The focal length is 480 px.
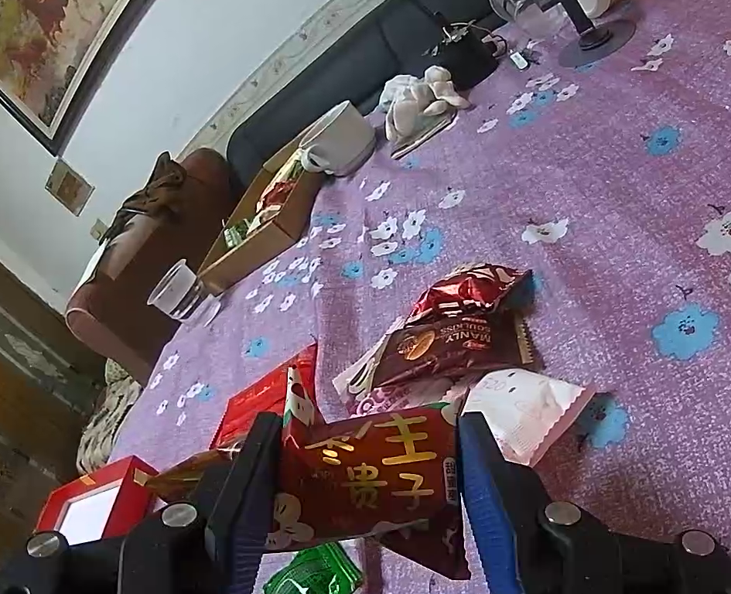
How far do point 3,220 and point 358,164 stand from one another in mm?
3258

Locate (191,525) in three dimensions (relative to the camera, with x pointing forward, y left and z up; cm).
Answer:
(7.0, 2.9, -3.8)

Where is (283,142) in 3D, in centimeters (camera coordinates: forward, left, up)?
(163.6, 29.5, 55.5)

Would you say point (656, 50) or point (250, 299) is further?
point (250, 299)

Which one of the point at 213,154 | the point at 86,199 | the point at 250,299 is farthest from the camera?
the point at 86,199

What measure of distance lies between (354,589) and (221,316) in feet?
1.354

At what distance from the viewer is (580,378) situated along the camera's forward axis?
0.168 m

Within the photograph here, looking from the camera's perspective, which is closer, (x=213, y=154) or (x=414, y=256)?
(x=414, y=256)

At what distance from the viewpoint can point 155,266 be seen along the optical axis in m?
1.534

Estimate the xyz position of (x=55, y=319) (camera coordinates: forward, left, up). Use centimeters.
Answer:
(300.7, 231.0, -16.5)

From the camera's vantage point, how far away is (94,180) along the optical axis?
7.354 feet

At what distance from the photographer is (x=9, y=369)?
259.2 cm

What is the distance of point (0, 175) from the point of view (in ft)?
7.573

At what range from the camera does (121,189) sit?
2263 mm

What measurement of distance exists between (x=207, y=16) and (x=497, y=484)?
6.526 feet

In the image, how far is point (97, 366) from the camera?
10.309 feet

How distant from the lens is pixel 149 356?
143.8cm

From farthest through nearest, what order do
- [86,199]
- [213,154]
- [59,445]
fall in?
[59,445] > [86,199] > [213,154]

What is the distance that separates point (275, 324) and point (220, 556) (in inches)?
13.87

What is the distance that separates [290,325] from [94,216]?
2.585 metres

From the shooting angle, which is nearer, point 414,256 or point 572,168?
point 572,168

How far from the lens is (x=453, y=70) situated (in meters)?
0.467

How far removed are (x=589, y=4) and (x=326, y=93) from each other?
4.196ft
